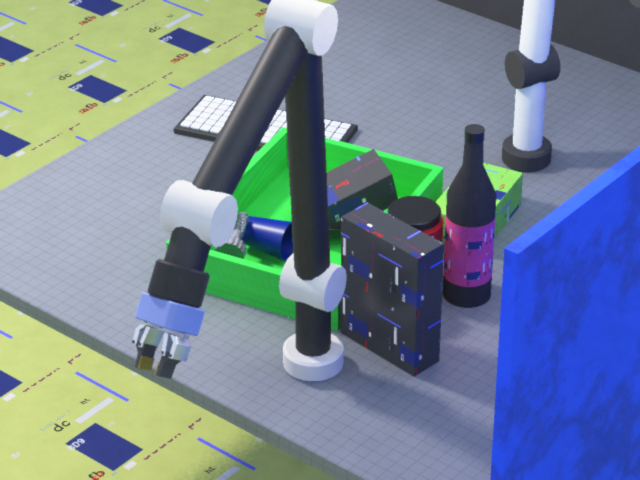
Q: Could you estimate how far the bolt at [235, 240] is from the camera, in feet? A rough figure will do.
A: Its depth is about 10 ft.
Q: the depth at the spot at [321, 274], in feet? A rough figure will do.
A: Close to 9 ft.
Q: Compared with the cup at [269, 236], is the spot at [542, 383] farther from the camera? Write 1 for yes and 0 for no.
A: 0
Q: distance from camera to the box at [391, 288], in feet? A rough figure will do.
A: 10 ft from the camera.
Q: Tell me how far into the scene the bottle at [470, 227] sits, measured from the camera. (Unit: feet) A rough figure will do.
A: It's about 10 ft away.
